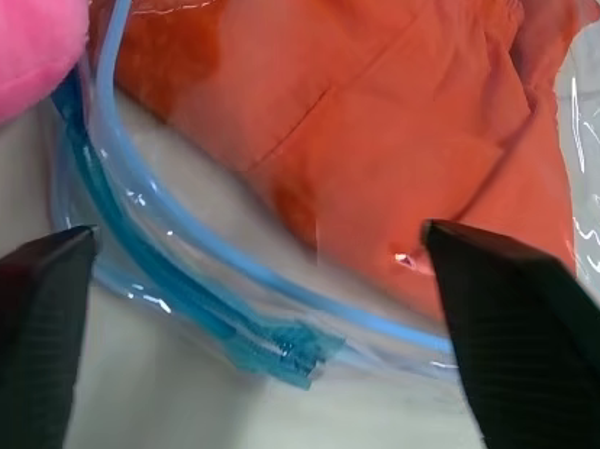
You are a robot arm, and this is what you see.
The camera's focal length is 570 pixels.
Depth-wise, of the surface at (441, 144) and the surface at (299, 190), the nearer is the surface at (299, 190).
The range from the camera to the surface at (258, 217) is 0.158 meters.
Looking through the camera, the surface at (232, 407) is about 0.138 meters away.
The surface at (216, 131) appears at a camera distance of 0.150 meters.
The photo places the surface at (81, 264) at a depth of 0.089 meters.
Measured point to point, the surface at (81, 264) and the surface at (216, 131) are 0.070 meters apart.
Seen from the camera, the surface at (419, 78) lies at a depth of 0.186 meters.
